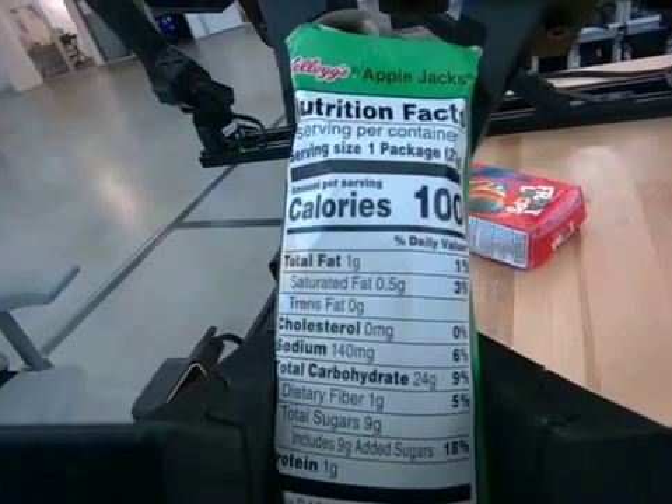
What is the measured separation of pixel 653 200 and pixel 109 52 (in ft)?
21.82

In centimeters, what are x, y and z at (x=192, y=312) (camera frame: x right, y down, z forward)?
(-57.8, 24.4, 178.8)

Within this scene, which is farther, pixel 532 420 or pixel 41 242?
pixel 41 242

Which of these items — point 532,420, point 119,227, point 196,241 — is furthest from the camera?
point 119,227

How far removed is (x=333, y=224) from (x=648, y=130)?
1.702 feet

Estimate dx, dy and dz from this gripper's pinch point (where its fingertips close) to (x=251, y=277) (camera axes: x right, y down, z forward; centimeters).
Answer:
(-36.3, 9.0, 177.6)

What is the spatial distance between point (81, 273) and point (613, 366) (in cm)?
247.8

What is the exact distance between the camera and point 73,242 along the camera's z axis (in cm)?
257.5

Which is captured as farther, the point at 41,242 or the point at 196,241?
the point at 41,242

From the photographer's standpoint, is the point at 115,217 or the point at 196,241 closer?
the point at 196,241

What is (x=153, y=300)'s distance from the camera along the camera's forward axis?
191.9cm

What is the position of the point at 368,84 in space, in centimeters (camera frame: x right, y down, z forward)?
(0.6, -3.0, 8.1)

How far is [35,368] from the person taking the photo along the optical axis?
77.6 centimetres

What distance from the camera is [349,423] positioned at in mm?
70

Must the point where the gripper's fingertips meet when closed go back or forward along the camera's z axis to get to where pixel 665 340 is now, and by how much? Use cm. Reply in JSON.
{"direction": "forward", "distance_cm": 16.7}

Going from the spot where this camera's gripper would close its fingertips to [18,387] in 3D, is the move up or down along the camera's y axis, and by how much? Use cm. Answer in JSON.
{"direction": "down", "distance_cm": 19.3}

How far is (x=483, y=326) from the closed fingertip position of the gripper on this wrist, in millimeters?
234

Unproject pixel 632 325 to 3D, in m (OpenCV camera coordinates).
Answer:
(0.185, 0.046, 0.290)

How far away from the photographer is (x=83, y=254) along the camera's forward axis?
2.43 m

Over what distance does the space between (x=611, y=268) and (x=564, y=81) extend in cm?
38.9

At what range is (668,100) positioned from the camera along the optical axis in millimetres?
475

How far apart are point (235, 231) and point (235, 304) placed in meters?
0.58

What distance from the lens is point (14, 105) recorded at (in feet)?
18.07

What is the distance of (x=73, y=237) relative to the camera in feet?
8.69

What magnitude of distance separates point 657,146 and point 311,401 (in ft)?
1.65

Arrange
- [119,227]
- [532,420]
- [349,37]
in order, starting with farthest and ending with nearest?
1. [119,227]
2. [349,37]
3. [532,420]

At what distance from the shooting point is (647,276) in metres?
0.32
